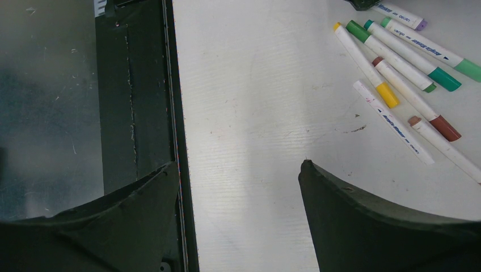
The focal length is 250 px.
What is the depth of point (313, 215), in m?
0.122
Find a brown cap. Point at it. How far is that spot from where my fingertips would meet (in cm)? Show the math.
Where the fingertips would meet: pixel (238, 167), depth ≈ 14.9 cm
Brown cap: pixel (439, 123), depth ≈ 26.5 cm
Forward = object depth - fingertip depth = 26.5 - 14.9 = 11.6 cm
Right of the fingertips ≈ 21.8 cm
Down from the fingertips ≈ -3.4 cm
Total distance = sqrt(forward^2 + right^2 + down^2) = sqrt(11.6^2 + 21.8^2 + (-3.4)^2) = 24.9 cm
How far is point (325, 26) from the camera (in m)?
0.311
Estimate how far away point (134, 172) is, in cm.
38.5
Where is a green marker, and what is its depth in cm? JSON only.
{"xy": [423, 43], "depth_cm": 27.2}
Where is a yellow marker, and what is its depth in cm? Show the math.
Pixel: (370, 71)
Edges: (335, 24), (395, 105)
Size in pixels = sqrt((395 - 335)^2 + (105 - 24)^2) = 101 px
Real size ≈ 12.3 cm
Distance from the camera = focal length * real size / size in pixels = 250 * 12.3 / 101 = 30.4 cm
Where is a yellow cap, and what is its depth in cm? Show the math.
Pixel: (383, 89)
Edges: (380, 84), (395, 106)
Size in pixels = sqrt((395 - 380)^2 + (106 - 84)^2) = 27 px
Real size ≈ 3.0 cm
Distance from the camera = focal length * real size / size in pixels = 250 * 3.0 / 27 = 27.8 cm
